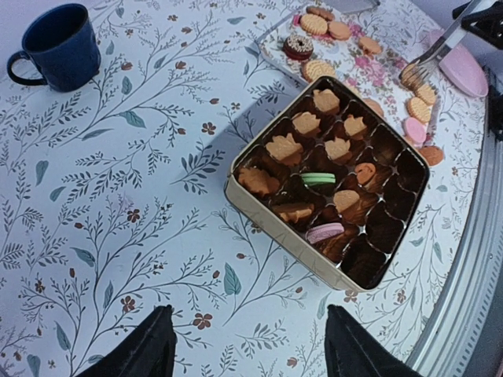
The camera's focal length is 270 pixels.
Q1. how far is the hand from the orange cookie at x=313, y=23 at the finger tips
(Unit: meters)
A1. 0.437 m away.

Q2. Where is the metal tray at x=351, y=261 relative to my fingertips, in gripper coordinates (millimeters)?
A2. The TCP reaches the metal tray at x=351, y=261 after a tool-frame translation of 104 mm to the right, 93 mm down and 134 mm forward.

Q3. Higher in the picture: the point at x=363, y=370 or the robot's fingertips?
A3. The robot's fingertips are higher in the picture.

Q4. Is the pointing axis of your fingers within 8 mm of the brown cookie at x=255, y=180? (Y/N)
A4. N

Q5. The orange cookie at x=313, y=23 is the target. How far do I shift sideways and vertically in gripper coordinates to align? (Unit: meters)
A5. Move the gripper 0.103 m to the right and 0.163 m up.

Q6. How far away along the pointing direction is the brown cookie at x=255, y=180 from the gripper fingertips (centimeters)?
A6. 17.2 cm from the fingertips.

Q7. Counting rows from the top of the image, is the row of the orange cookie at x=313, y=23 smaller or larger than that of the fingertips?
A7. The row number is smaller for the orange cookie at x=313, y=23.

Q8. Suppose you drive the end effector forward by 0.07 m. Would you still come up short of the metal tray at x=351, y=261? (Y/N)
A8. Y

